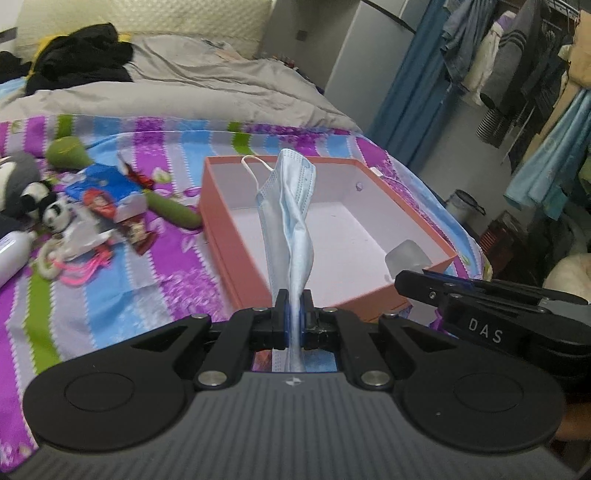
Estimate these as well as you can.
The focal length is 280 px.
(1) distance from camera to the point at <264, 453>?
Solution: ~3.7 cm
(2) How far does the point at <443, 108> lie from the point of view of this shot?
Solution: ~187.1 cm
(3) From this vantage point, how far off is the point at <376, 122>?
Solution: ~239.3 cm
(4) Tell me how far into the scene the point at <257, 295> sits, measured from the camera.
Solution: ~28.3 cm
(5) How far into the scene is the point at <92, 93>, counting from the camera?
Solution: ~55.0 cm
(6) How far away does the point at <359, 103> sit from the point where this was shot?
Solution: ~216.0 cm
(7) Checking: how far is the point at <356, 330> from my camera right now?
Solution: ~8.7 cm
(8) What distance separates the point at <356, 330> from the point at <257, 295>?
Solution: ~20.8 cm
